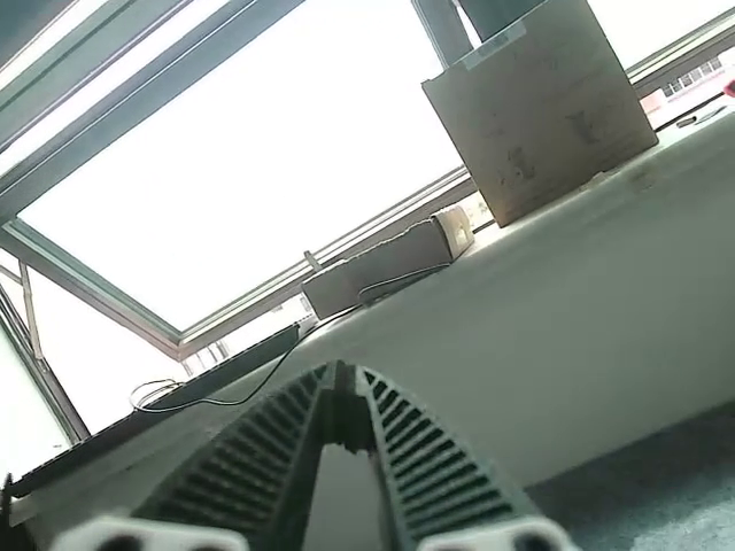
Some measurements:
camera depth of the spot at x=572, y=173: 19.0 in.
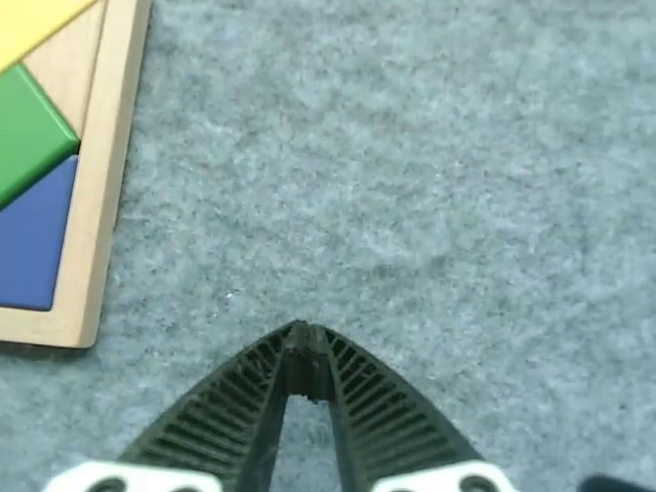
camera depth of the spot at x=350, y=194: 5.6 in.
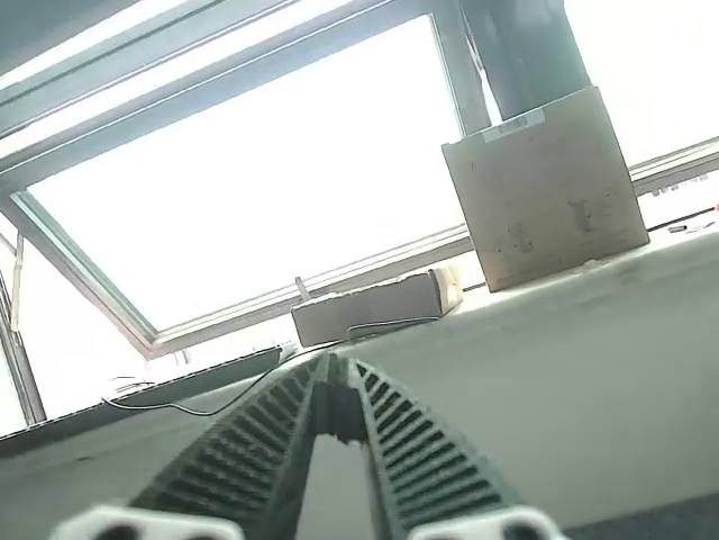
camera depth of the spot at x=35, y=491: 22.9 in.
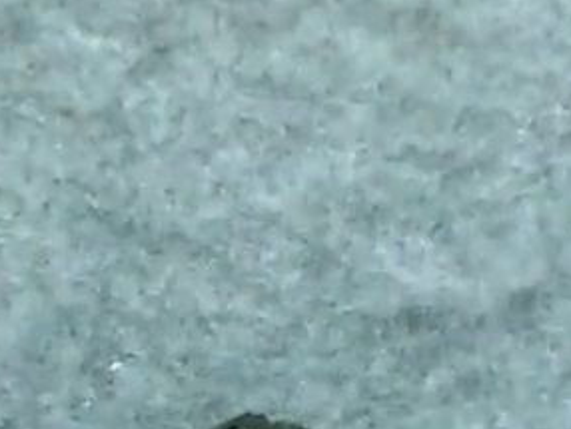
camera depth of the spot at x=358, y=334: 5.4 in.
